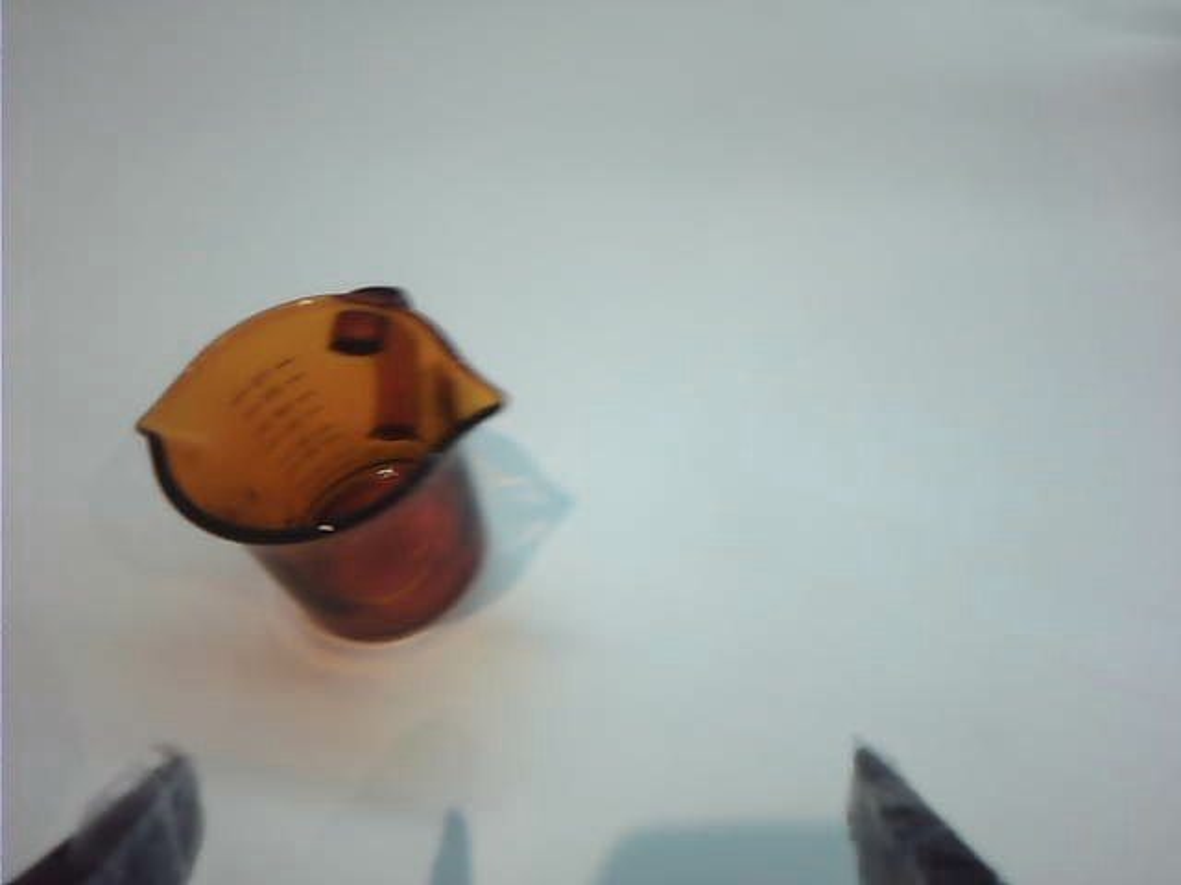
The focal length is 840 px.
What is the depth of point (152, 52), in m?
0.344
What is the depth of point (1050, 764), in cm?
17.9
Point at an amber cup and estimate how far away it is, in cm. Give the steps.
Position in the image: (305, 437)
Edges: (223, 334), (470, 580)
Apparent span = sqrt((470 - 223)^2 + (580 - 334)^2) = 349 px
True span ≈ 7.9 cm
Distance = focal length * true span / apparent span = 840 * 7.9 / 349 = 19.0 cm
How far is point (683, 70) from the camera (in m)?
0.317
